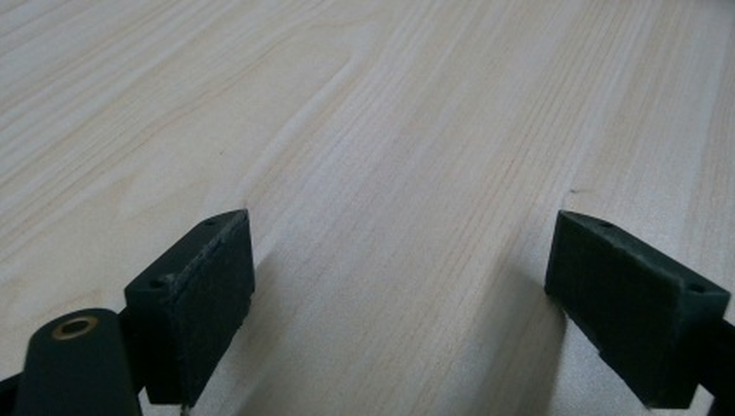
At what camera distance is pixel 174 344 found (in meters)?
0.060

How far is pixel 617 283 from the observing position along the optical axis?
71 mm

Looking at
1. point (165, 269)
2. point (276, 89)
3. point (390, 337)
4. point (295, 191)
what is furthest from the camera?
point (276, 89)

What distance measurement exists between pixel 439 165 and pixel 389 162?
16 millimetres

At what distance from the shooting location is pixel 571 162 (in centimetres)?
12.3

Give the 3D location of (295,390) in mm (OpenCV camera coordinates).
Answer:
(-17, 44, 90)

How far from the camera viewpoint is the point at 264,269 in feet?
0.343

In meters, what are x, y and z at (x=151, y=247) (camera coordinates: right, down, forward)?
(-0.062, 0.011, 0.107)

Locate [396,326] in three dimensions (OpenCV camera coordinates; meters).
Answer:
(0.007, 0.031, 0.098)

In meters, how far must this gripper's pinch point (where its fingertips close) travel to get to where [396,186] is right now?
0.015

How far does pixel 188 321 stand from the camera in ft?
0.206

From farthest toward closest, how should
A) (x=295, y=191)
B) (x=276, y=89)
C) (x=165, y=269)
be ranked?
(x=276, y=89) → (x=295, y=191) → (x=165, y=269)

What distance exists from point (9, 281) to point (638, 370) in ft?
0.496

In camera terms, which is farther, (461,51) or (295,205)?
(461,51)

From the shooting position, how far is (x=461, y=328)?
0.320ft

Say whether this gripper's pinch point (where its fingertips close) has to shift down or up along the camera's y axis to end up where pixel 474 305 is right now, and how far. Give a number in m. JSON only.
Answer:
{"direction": "down", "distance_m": 0.019}

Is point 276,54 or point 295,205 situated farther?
point 276,54

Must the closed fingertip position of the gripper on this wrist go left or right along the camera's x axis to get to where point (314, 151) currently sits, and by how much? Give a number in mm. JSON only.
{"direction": "left", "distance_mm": 27}

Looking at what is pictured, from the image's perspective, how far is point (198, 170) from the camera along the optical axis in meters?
0.120

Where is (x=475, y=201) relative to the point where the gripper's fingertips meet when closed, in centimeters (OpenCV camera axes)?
(2.3, -0.9, 0.2)

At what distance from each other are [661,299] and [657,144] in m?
0.088

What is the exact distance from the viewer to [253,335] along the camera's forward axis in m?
0.096

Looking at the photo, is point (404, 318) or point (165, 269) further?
point (404, 318)

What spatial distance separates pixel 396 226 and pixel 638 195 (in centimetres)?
7.7

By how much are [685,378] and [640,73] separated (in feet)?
0.408

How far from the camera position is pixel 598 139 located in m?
0.127

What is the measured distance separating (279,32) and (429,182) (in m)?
0.091
